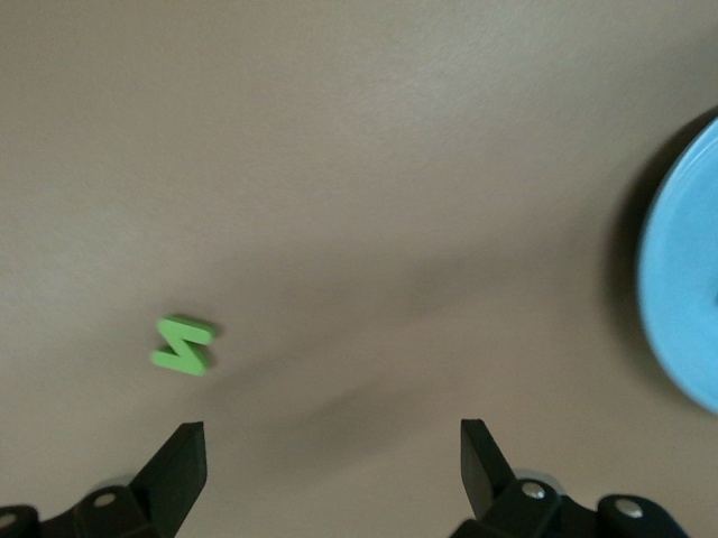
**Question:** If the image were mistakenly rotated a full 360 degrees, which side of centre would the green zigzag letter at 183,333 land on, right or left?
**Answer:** left

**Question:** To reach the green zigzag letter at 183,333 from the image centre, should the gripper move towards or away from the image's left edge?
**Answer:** towards

